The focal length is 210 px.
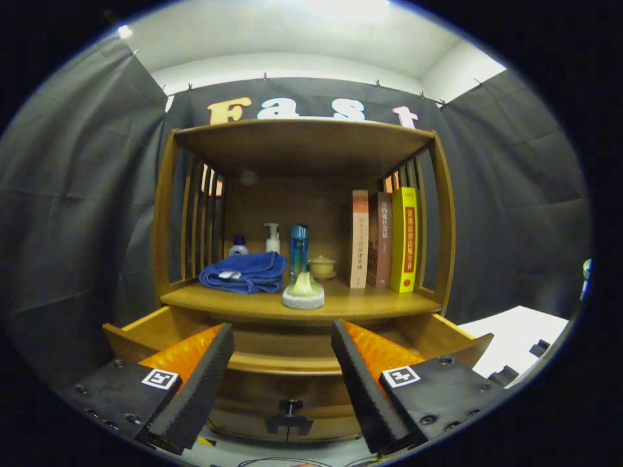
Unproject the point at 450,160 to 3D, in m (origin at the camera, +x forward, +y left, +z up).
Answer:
(1.124, -0.958, 0.563)

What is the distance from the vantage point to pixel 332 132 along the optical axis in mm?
423

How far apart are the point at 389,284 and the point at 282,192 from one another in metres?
0.49

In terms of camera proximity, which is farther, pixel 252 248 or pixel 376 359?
pixel 252 248

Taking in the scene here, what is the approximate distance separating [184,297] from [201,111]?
1.50 meters

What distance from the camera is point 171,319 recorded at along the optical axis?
32.9 centimetres

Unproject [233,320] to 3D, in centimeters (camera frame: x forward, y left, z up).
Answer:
(49.5, 20.2, -26.6)

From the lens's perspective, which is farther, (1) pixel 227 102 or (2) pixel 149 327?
(1) pixel 227 102

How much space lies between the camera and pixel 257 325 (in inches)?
19.03

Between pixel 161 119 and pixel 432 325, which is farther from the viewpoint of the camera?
pixel 161 119

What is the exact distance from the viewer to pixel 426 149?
0.43m

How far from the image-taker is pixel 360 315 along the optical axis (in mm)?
340

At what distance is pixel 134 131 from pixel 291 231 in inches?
47.52

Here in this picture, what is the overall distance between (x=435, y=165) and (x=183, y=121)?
1569 millimetres

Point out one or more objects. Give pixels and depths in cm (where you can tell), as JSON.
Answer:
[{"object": "folded blue towel", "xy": [244, 272], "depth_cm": 46.4}, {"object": "shelf roof", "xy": [300, 135], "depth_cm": 43.9}, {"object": "tall blue bottle", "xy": [298, 250], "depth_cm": 65.6}, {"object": "small lidded cup", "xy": [322, 265], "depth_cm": 63.1}, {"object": "countertop", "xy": [372, 303], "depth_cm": 39.7}, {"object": "dark knob", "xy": [289, 407]}]

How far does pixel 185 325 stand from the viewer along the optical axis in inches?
14.53

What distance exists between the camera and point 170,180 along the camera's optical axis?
0.37 meters

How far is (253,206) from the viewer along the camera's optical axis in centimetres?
72.2
